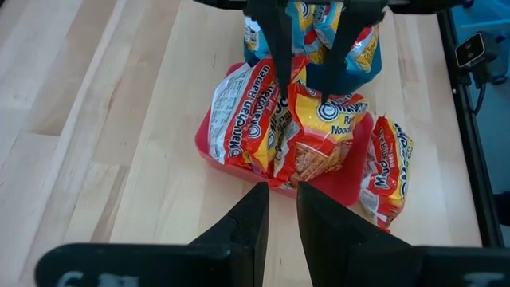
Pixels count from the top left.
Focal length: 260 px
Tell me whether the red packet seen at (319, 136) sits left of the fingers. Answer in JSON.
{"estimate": false}
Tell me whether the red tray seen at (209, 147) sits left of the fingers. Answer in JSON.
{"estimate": true}
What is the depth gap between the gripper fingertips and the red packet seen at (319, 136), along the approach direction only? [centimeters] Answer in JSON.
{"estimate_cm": 13.4}
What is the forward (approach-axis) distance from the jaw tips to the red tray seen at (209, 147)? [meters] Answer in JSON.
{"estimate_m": 0.150}
